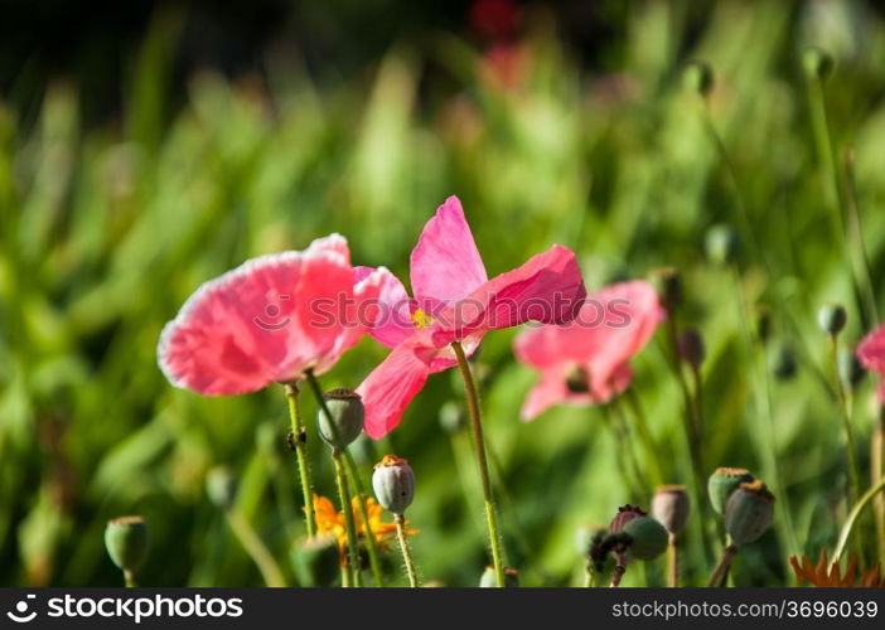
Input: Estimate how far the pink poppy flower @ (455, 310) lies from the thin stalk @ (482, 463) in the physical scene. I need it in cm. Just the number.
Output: 4.3
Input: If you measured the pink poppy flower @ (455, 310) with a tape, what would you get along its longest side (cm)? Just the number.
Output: 6.6
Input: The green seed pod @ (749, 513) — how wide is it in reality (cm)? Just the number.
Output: 1.2
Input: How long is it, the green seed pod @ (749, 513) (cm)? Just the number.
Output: 1.7
